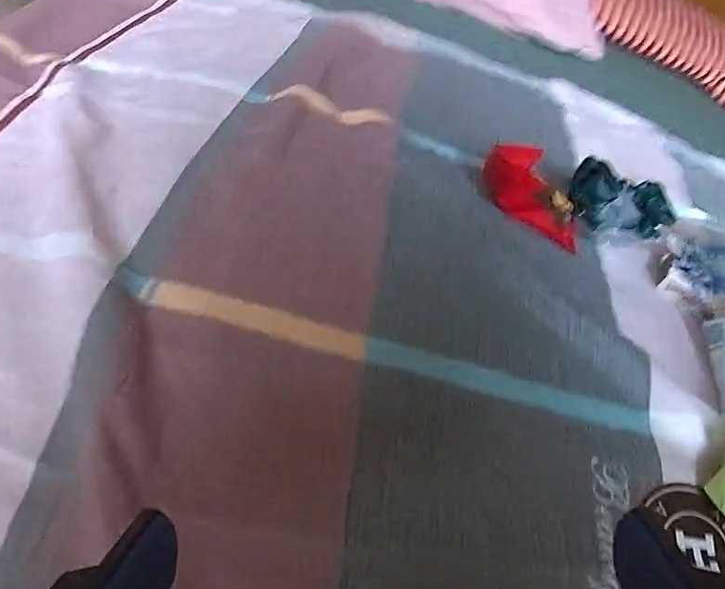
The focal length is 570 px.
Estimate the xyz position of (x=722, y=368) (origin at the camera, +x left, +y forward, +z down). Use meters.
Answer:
(-0.220, 0.295, 0.040)

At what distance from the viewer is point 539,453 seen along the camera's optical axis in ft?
0.763

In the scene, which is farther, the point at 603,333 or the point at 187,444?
the point at 603,333

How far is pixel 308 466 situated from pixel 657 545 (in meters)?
0.142

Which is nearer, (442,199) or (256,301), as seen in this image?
(256,301)

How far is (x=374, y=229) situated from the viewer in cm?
31.0

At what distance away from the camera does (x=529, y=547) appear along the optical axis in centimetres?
20.0

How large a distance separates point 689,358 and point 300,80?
0.341m

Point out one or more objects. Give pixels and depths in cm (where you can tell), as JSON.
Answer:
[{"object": "red wrapper", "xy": [530, 192], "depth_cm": 33.3}, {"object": "striped bedsheet", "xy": [251, 414], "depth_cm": 21.4}, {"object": "round logo", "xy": [699, 546]}, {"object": "clear blue-printed bag", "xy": [717, 254]}, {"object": "dark teal wrapper", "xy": [620, 205], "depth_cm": 33.7}]

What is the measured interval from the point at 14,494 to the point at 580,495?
0.746 ft

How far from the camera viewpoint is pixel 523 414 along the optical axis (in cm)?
24.6

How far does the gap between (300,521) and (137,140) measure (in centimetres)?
24.7

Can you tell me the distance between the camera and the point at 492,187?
352 millimetres

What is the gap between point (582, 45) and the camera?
2.332 ft

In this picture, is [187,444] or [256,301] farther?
[256,301]

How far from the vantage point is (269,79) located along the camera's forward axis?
0.410m

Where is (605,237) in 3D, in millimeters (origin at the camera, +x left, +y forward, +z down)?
(-169, 372, -43)

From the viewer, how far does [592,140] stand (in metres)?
0.492
